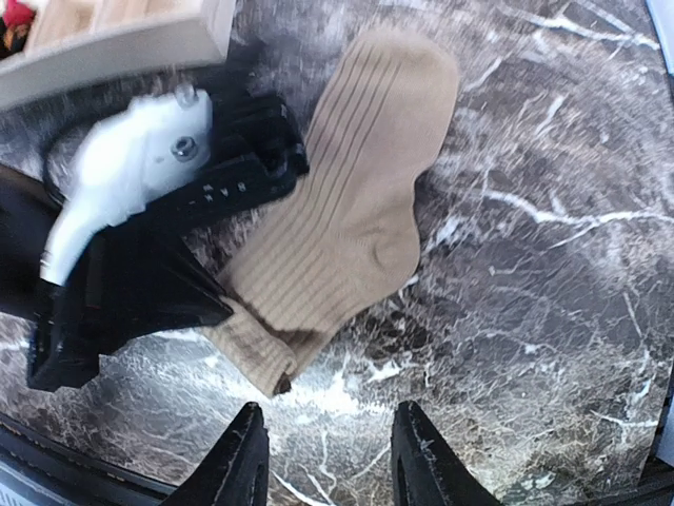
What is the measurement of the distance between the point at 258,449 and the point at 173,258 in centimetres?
9.9

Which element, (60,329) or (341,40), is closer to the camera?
(60,329)

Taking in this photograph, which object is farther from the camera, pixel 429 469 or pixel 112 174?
pixel 112 174

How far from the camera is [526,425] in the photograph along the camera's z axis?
197 mm

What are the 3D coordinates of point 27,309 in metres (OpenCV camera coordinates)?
(-0.113, 0.021, 0.103)

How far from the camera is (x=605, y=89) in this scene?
0.206 m

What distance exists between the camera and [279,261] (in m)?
0.202

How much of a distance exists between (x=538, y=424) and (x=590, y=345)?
65 mm

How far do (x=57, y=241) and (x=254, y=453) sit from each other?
3.56 inches

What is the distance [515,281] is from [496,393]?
0.234 ft

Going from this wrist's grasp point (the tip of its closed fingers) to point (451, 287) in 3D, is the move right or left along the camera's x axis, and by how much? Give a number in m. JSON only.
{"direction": "right", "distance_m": 0.072}

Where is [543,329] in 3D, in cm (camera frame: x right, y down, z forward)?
(13.9, 4.9, 20.0)

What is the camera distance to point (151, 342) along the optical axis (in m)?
0.208

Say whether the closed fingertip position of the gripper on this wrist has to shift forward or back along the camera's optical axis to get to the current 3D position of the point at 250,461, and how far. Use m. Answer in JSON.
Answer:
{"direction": "back", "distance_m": 0.018}

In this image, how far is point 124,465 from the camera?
0.669 feet

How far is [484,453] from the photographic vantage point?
0.197 metres

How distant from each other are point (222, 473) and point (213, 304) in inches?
4.80

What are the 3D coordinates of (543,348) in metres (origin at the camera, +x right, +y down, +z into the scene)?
(0.140, 0.061, 0.199)

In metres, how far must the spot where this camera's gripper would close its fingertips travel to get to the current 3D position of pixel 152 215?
0.081

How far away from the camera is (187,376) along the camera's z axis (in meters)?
0.206

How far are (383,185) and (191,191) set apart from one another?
0.126 meters

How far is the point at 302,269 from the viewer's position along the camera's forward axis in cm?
20.0

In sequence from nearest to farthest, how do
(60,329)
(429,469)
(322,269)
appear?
(429,469), (60,329), (322,269)

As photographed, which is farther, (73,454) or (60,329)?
(73,454)

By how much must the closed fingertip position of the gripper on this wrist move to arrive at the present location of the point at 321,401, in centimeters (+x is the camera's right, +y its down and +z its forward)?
(-0.4, 3.6, 10.9)

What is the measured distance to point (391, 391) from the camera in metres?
0.201

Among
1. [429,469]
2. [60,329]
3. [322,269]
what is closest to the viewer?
[429,469]
